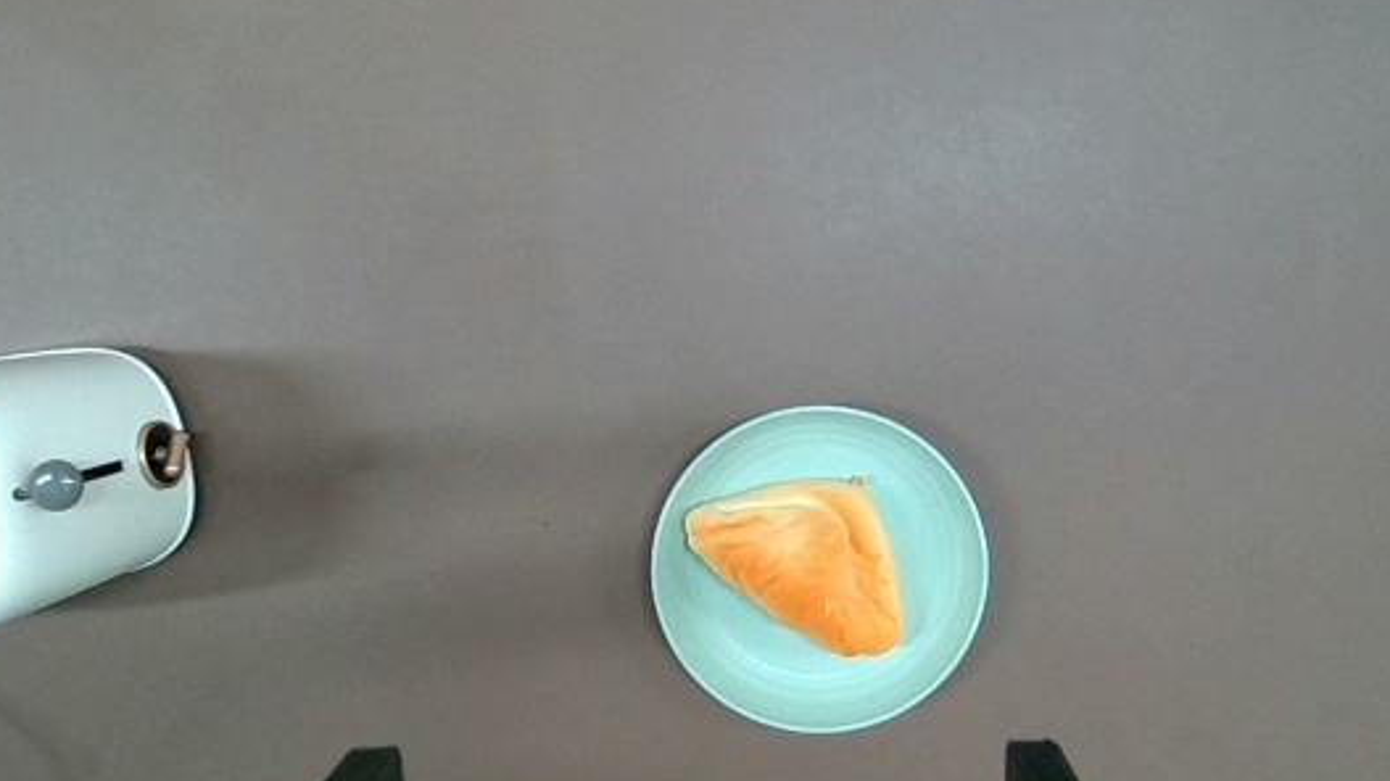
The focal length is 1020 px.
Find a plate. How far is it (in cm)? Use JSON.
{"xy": [937, 602], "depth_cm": 61.6}
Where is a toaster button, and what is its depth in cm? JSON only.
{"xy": [48, 484], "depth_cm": 47.8}
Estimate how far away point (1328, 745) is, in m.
0.637
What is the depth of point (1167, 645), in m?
0.630
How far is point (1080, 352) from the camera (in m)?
0.611
